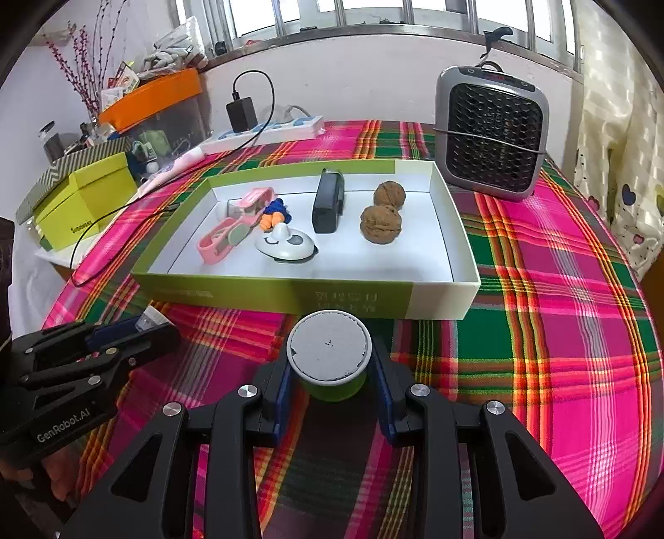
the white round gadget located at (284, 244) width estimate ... 4 centimetres
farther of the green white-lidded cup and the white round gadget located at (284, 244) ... the white round gadget
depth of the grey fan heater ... 16 centimetres
